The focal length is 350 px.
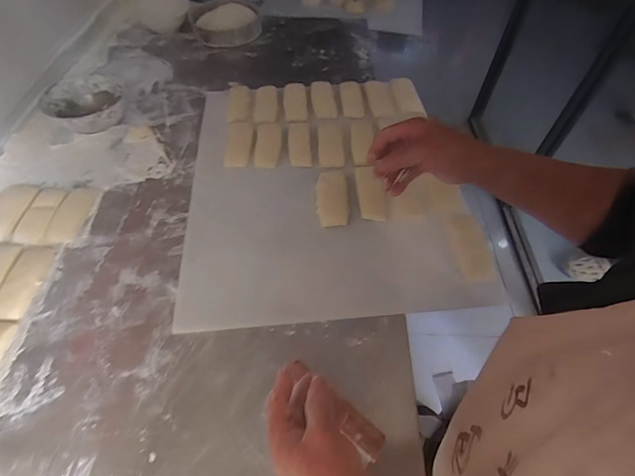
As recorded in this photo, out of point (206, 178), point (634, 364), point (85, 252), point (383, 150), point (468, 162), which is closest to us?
point (634, 364)

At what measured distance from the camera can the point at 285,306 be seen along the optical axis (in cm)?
52.4

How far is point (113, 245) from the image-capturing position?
0.593m

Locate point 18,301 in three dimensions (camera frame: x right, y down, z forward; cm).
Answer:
(-44.7, 9.6, 53.0)

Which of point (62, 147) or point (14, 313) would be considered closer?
point (14, 313)

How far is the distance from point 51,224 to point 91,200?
7.4cm

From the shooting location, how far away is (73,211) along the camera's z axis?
2.066 feet

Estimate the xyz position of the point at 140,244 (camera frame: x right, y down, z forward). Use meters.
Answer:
(-0.297, 0.010, 0.596)

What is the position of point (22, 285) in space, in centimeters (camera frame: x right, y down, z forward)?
(-45.2, 7.3, 54.3)

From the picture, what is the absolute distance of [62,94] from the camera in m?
0.762

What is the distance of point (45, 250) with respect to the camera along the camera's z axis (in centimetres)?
58.2

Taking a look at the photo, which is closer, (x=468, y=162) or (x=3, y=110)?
(x=468, y=162)

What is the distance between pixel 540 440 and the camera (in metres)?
0.241

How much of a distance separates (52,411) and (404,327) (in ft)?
1.548

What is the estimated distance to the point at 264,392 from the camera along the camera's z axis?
0.463 metres

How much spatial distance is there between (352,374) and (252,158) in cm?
44.8

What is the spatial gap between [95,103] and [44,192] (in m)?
0.266

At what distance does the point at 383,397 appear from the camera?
18.64 inches

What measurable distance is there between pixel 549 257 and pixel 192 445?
1.607 meters

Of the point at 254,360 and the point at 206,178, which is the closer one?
the point at 254,360

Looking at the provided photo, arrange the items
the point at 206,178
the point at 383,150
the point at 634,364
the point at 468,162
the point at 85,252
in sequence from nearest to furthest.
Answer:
the point at 634,364
the point at 468,162
the point at 383,150
the point at 85,252
the point at 206,178

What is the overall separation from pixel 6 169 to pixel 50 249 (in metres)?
0.242

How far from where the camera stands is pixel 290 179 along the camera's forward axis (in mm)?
676
